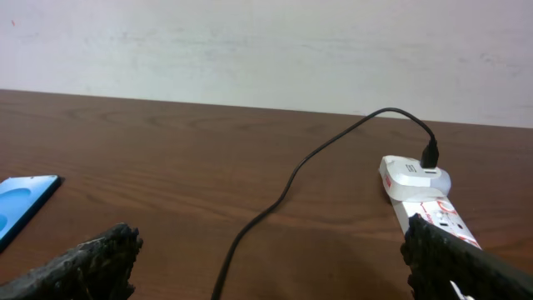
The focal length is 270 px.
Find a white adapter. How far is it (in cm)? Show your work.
Position in the image: (417, 187)
Edges: (397, 217), (446, 196)
Apparent span = √((446 − 397)² + (217 − 196)²) = 53 px
Actual span ≈ 6.1 cm
Distance = focal length × actual span / apparent span = 270 × 6.1 / 53 = 31.1 cm
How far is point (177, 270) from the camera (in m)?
0.272
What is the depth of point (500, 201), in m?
0.352
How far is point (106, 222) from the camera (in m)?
0.327
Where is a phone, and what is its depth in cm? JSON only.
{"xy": [27, 192], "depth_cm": 36.0}
